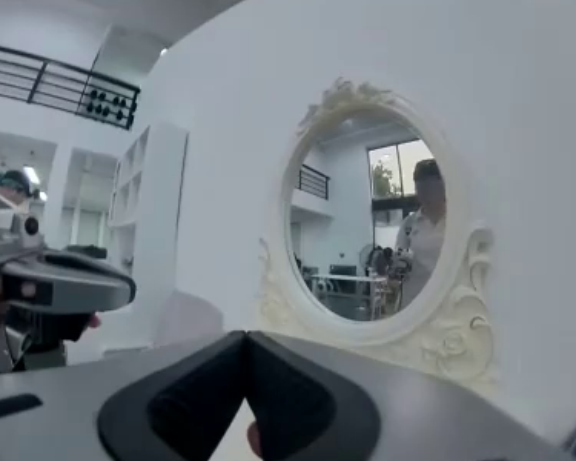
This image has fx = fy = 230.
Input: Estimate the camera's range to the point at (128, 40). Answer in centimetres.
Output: The camera is 287.3 centimetres from the point at (128, 40).
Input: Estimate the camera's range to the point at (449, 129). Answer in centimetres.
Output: The camera is 45.5 centimetres from the point at (449, 129).
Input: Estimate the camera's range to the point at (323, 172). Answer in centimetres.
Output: The camera is 67.4 centimetres from the point at (323, 172).
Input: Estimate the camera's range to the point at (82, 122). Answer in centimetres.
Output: The camera is 217.8 centimetres from the point at (82, 122).
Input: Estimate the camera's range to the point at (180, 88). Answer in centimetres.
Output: The camera is 154.5 centimetres from the point at (180, 88).
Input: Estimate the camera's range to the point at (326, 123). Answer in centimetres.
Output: The camera is 64.5 centimetres from the point at (326, 123).
